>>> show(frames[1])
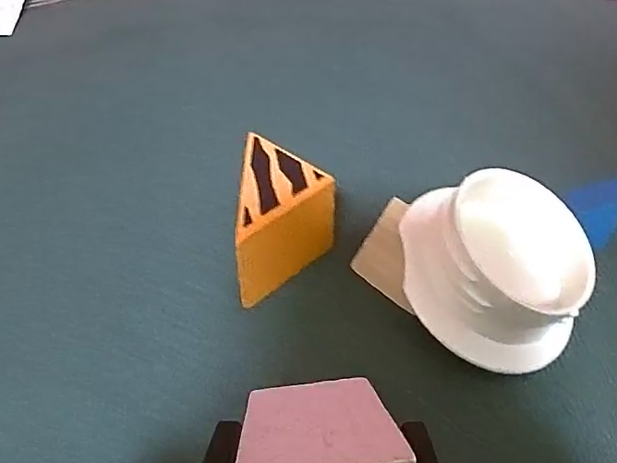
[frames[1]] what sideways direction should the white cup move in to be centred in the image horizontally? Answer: Left
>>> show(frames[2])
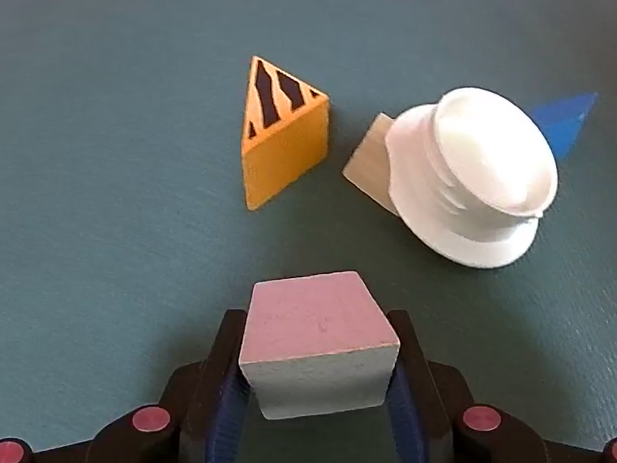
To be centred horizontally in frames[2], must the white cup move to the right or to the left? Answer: Left
